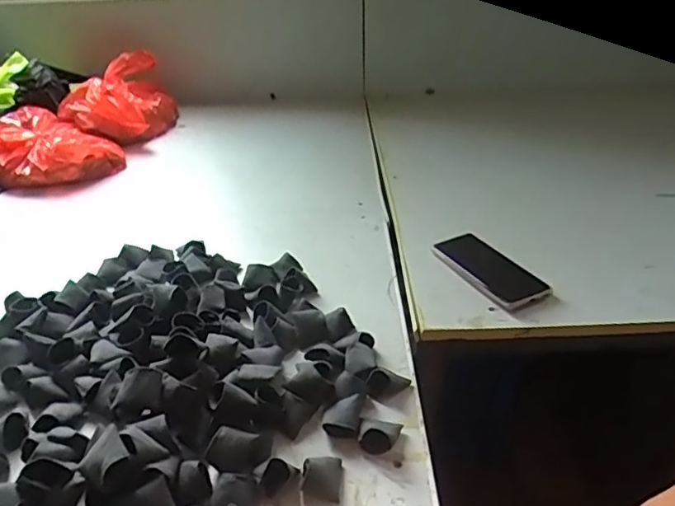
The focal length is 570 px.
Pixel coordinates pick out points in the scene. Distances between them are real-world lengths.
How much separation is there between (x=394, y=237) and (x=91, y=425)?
1.517 ft

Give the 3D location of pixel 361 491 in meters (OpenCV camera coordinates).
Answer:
(0.021, 0.211, 0.504)

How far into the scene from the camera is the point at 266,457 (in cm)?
51.4

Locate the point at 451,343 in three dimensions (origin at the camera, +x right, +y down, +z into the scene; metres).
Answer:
(0.137, 0.108, 0.682)

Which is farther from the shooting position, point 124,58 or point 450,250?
point 124,58

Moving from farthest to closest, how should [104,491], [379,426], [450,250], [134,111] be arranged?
[134,111], [450,250], [379,426], [104,491]

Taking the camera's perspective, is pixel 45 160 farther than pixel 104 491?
Yes

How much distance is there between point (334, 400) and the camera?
586 millimetres

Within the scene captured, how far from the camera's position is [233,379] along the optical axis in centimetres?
55.7

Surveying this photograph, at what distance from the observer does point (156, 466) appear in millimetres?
479

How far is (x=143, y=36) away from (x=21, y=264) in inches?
31.09

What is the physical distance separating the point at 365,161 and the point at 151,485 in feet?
2.24

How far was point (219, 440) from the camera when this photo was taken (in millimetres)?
517

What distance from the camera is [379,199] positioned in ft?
3.07

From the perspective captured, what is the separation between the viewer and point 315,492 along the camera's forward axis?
49.2cm

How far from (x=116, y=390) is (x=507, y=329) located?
43.5 centimetres

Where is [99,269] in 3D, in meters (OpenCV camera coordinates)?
(-0.324, 0.022, 0.776)

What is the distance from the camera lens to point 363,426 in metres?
0.54

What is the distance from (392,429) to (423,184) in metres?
0.73

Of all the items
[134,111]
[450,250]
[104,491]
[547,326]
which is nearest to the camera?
[104,491]

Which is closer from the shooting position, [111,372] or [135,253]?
[111,372]

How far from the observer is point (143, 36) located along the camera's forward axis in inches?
54.29

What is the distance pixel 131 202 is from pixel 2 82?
0.43 meters
